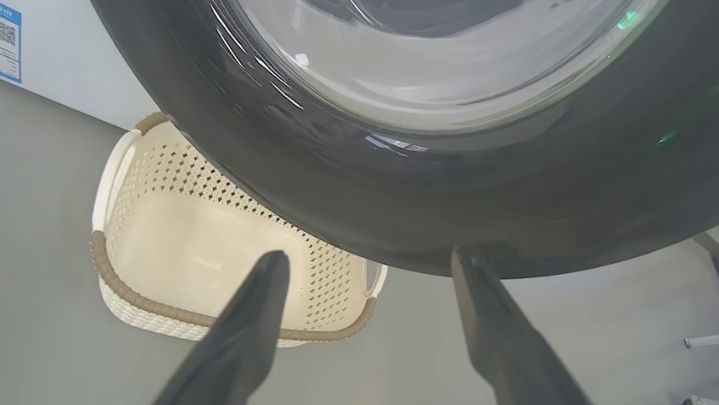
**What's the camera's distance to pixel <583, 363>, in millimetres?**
It's 871 millimetres away.

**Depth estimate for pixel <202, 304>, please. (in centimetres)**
Roughly 50.8 centimetres from the viewpoint.

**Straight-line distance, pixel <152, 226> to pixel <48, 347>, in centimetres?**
Close to 16.2 centimetres.

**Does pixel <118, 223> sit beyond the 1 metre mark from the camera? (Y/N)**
N.

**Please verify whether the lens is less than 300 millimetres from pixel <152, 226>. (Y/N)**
N.

